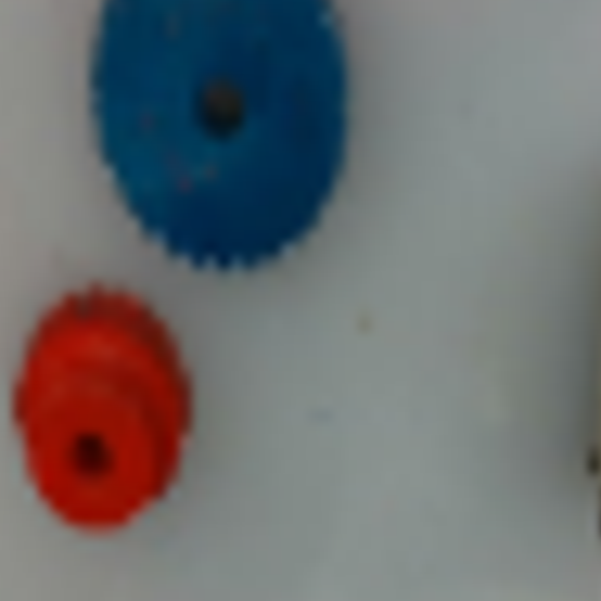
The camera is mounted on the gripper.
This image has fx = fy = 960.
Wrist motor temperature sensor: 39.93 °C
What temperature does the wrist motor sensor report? 39.93 °C
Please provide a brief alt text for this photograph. Two gears of different colours rest on a plain, pale surface.
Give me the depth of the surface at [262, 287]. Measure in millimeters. 297 mm.
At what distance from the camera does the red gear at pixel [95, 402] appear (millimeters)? 284 mm.
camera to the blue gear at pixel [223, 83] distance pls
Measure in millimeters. 264 mm.
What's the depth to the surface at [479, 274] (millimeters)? 289 mm.
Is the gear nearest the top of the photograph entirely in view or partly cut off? It is partly cut off by the upper edge of the photograph.
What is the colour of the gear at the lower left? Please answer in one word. Red
